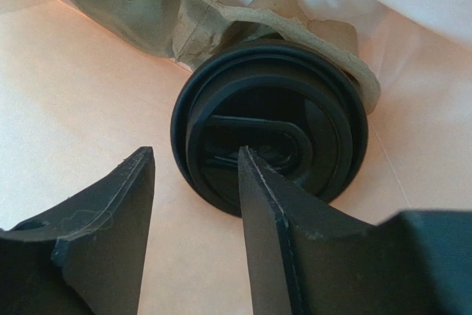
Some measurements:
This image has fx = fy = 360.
> Relative to the gripper, is the round black plastic lid on the left?
[A] Yes [B] No
[B]
> In the approach direction, what's the distance between the fingertips and the round black plastic lid?
[A] 30 millimetres [B] 16 millimetres [C] 56 millimetres [D] 8 millimetres
[A]
